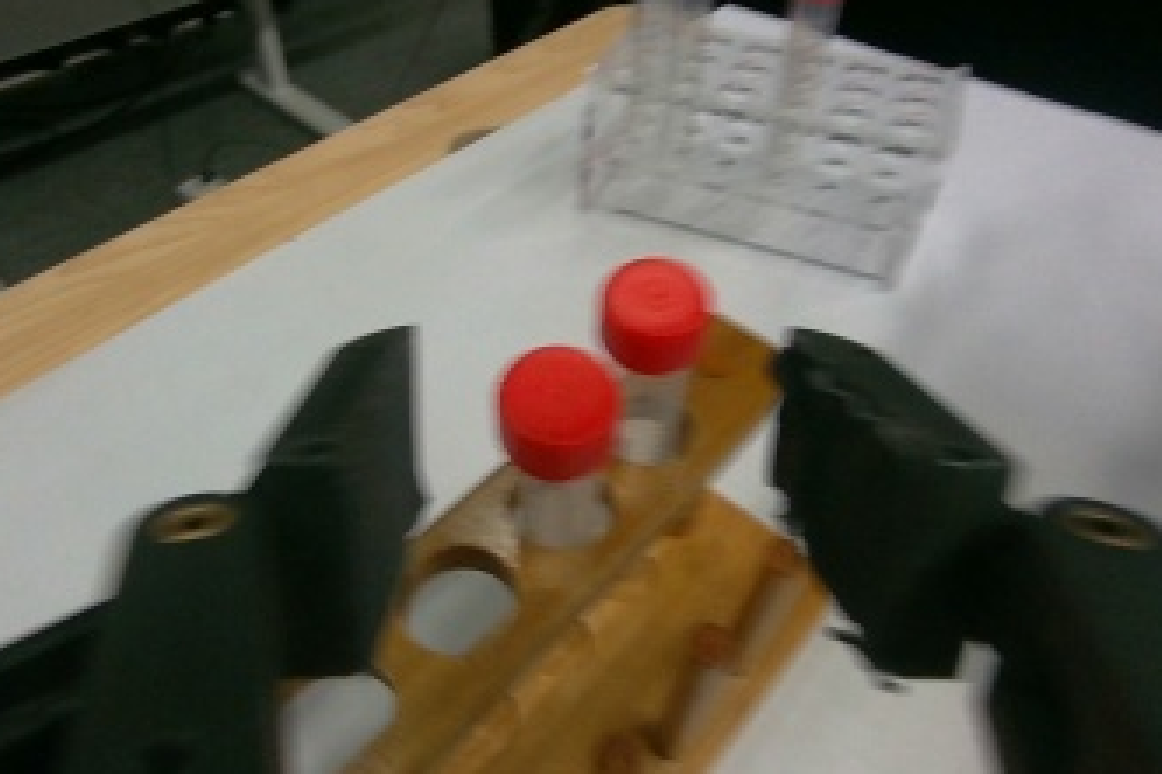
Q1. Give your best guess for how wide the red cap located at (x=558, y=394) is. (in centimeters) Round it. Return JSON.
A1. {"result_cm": 2}

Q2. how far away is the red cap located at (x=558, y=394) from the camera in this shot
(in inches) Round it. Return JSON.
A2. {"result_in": 5}

